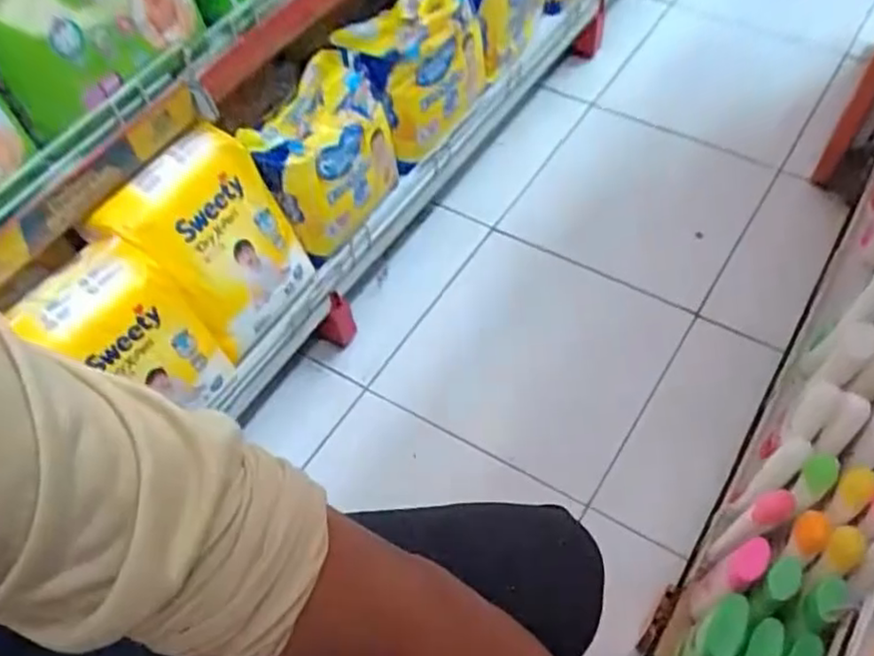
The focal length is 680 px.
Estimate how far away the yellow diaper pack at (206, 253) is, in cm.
85.5
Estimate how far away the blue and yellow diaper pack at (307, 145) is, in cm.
95.5
